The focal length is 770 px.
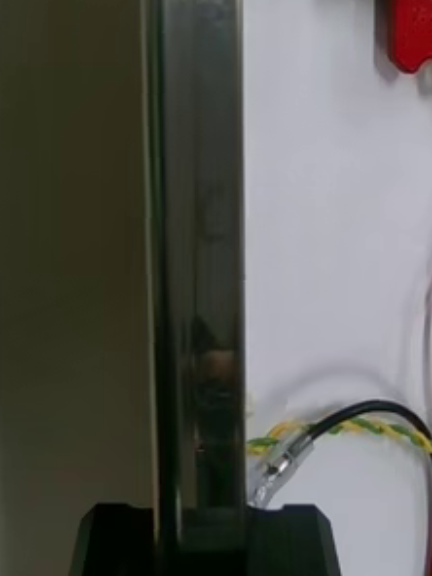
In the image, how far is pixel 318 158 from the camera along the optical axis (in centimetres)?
14.4

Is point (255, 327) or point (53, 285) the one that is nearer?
point (53, 285)

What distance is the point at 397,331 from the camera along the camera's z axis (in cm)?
16.6

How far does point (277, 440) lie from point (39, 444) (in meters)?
0.047

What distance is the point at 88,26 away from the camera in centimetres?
11.3

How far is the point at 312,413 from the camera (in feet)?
0.518

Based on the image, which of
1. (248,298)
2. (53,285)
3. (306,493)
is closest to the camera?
(53,285)

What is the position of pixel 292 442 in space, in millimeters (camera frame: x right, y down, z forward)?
(15, 29, 155)

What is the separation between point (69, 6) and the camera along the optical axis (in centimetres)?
11.1

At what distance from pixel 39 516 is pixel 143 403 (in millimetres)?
24

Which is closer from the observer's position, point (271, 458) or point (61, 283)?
point (61, 283)

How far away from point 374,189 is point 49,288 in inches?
2.70

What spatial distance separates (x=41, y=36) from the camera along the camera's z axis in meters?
0.110

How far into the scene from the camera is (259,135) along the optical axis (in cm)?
13.5

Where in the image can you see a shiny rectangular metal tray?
(197,22)

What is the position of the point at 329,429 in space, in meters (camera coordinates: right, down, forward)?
(0.022, 0.027, 0.157)

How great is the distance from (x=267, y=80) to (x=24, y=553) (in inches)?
3.48

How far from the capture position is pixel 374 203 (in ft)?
0.505
